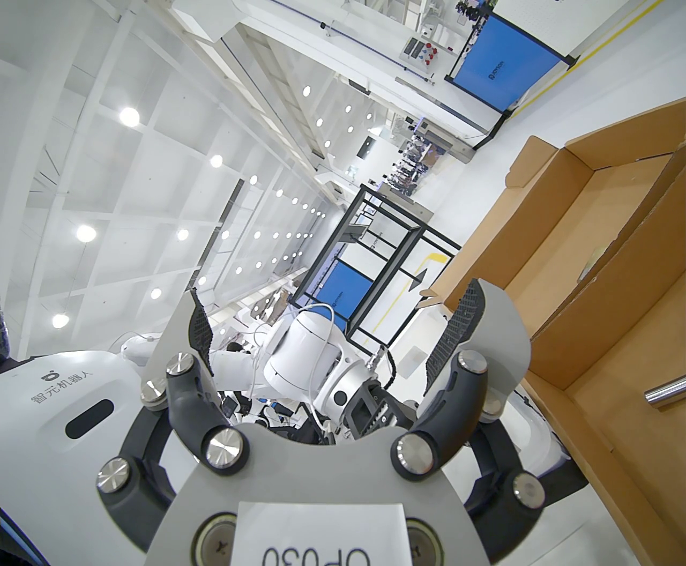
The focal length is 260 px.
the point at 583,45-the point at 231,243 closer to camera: the point at 583,45
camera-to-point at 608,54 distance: 1.68 meters
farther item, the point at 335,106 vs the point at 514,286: the point at 335,106
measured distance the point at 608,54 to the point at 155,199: 4.70 meters
